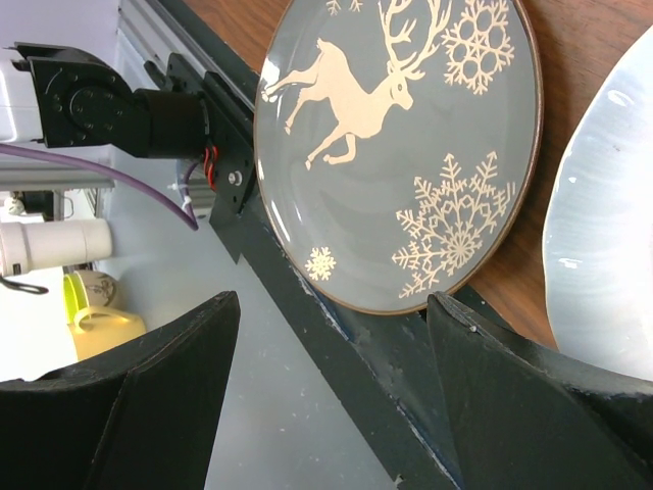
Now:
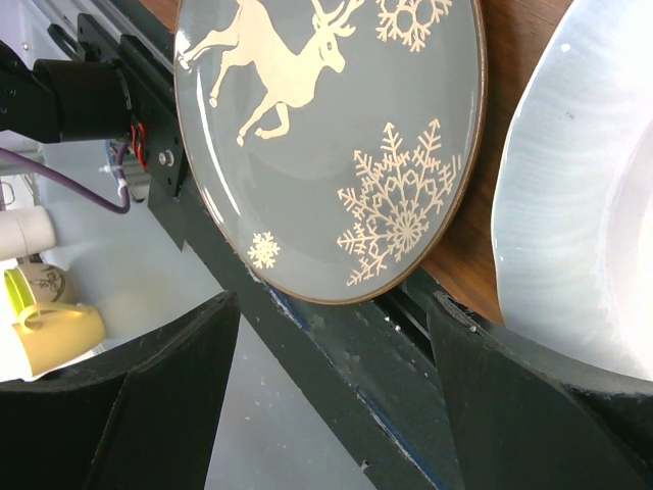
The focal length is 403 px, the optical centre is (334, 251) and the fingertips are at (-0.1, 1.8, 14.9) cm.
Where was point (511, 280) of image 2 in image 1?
[560, 290]
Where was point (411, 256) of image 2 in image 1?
[463, 271]
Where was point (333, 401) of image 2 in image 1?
[372, 413]
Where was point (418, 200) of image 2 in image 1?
[473, 221]
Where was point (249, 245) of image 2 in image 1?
[307, 259]
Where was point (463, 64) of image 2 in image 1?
[521, 106]
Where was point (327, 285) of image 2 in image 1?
[379, 297]
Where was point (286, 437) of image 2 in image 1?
[320, 450]
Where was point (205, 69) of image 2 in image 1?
[283, 102]
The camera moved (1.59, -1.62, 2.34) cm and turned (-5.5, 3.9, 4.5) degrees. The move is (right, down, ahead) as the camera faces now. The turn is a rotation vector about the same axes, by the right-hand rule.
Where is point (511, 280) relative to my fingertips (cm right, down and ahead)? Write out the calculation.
In image 1: (560, 290)
Lens distortion: small
Without the rotation = (560, 290) rotated by (5.5, -3.9, -4.5) degrees = (525, 234)
Shift in y = 234 - 280 = -46 px
Pixels from centre = 234 - 251 = -17 px
Depth = (focal length × move down - pixels from centre × move ahead) / shift = (403 × (-1.62) - (-17) × 2.34) / (-46) = (-652.86 - (-39.78)) / (-46) = -613.08 / (-46) = 13.3 cm
Right of the camera = (x - centre x) × depth / focal length = (511 - 334) × 13.3 / 403 = 5.8 cm
Down from the camera = (y - centre y) × depth / focal length = (280 - 251) × 13.3 / 403 = 1.0 cm
Offset = (right, down, depth) - fingertips = (5.8, 1.0, 13.3) - (-0.1, 1.8, 14.9) = (5.9, -0.8, -1.6) cm
Between the fingers? no
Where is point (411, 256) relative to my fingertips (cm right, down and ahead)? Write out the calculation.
In image 1: (463, 271)
Lens distortion: small
Without the rotation = (463, 271) rotated by (5.5, -3.9, -4.5) degrees = (433, 223)
Shift in y = 223 - 256 = -33 px
Pixels from centre = 223 - 251 = -28 px
Depth = (focal length × move down - pixels from centre × move ahead) / shift = (403 × (-1.62) - (-28) × 2.34) / (-33) = (-652.86 - (-65.52)) / (-33) = -587.34 / (-33) = 17.8 cm
Right of the camera = (x - centre x) × depth / focal length = (411 - 334) × 17.8 / 403 = 3.4 cm
Down from the camera = (y - centre y) × depth / focal length = (256 - 251) × 17.8 / 403 = 0.2 cm
Offset = (right, down, depth) - fingertips = (3.4, 0.2, 17.8) - (-0.1, 1.8, 14.9) = (3.5, -1.6, 2.9) cm
Between the fingers? no
